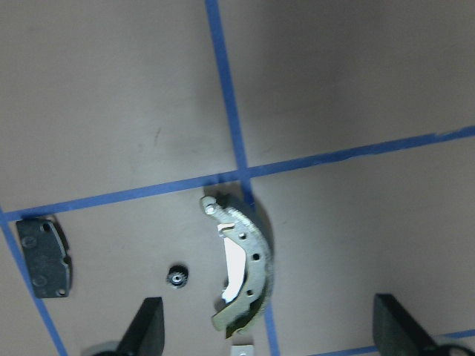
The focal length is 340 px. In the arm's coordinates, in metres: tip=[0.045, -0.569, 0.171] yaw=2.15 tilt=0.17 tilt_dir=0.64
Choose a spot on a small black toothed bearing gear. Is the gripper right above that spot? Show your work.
Small black toothed bearing gear: at (177, 278)
Spot straight below the gripper: (251, 187)
Error right in the image ≈ -0.077 m
Error up in the image ≈ -0.094 m
Image right, in the arm's axes = (cos(yaw), sin(yaw)) = (cos(2.15), sin(2.15)) = (-0.547, 0.837)
Image up, in the arm's axes = (-sin(yaw), cos(yaw)) = (-0.837, -0.547)
Move = error right * image right + error up * image up = -0.077 * (-0.547, 0.837) + (-0.094) * (-0.837, -0.547) = (0.121, -0.013) m
New position = tip + move = (0.045, -0.569) + (0.121, -0.013) = (0.166, -0.582) m
Distance to move = sqrt(0.121^2 + (-0.013)^2) = 0.122 m
Lined up (within 0.02 m)? 0.122 >= 0.02, so no
